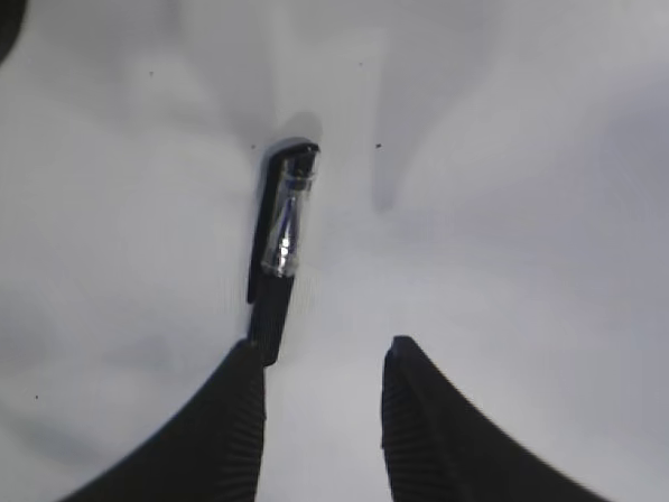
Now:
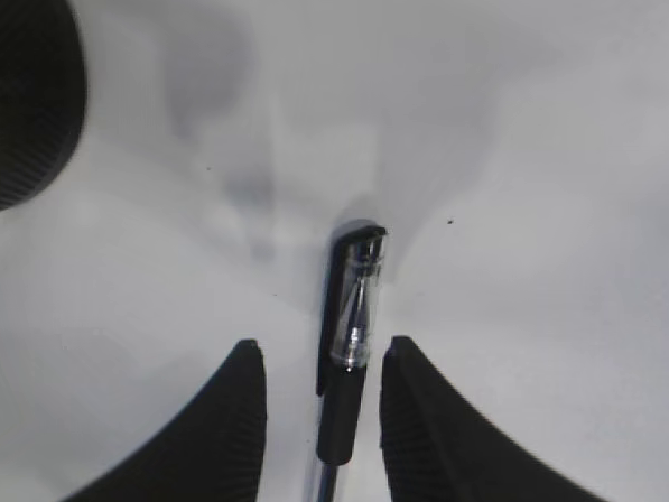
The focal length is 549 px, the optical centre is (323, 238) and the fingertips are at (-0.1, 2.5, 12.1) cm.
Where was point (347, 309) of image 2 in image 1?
[279, 221]
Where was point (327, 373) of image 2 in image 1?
[257, 281]
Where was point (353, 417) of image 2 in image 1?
[279, 322]
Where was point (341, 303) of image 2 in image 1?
[273, 214]
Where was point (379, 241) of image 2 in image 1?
[312, 157]
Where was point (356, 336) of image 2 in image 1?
[286, 247]
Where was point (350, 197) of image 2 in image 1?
[292, 114]
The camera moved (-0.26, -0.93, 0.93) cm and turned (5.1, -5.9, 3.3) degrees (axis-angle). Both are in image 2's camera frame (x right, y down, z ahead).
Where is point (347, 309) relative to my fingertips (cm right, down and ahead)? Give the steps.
Match in image 1: (279, 221)
Lens distortion: small
Without the rotation = (279, 221) rotated by (-5.1, 5.9, -3.3) degrees = (336, 271)
Shift in y = 271 − 309 = -38 px
Pixels from centre = 271 − 238 = 33 px
Depth = (focal length × move down − pixels from centre × move ahead) ÷ shift = (549 × (-0.93) − 33 × 0.93) ÷ (-38) = (-510.57 − 30.69) ÷ (-38) = -541.26 ÷ (-38) = 14.2 cm
Right of the camera = (x − centre x) × depth ÷ focal length = (347 − 323) × 14.2 ÷ 549 = 0.6 cm
Down from the camera = (y − centre y) × depth ÷ focal length = (309 − 238) × 14.2 ÷ 549 = 1.8 cm
Offset = (right, down, depth) − fingertips = (0.6, 1.8, 14.2) − (-0.1, 2.5, 12.1) = (0.7, -0.7, 2.1) cm
If I closed now, would that point be between the fingertips? no
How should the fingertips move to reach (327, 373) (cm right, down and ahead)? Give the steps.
Match in image 1: (257, 281)
Lens distortion: small
Without the rotation = (257, 281) rotated by (-5.1, 5.9, -3.3) degrees = (317, 332)
Shift in y = 332 − 373 = -41 px
Pixels from centre = 332 − 238 = 94 px
Depth = (focal length × move down − pixels from centre × move ahead) ÷ shift = (549 × (-0.93) − 94 × 0.93) ÷ (-41) = (-510.57 − 87.42) ÷ (-41) = -597.99 ÷ (-41) = 14.6 cm
Right of the camera = (x − centre x) × depth ÷ focal length = (327 − 323) × 14.6 ÷ 549 = 0.1 cm
Down from the camera = (y − centre y) × depth ÷ focal length = (373 − 238) × 14.6 ÷ 549 = 3.6 cm
Offset = (right, down, depth) − fingertips = (0.1, 3.6, 14.6) − (-0.1, 2.5, 12.1) = (0.2, 1.1, 2.5) cm
If I closed now, would that point be between the fingertips? no
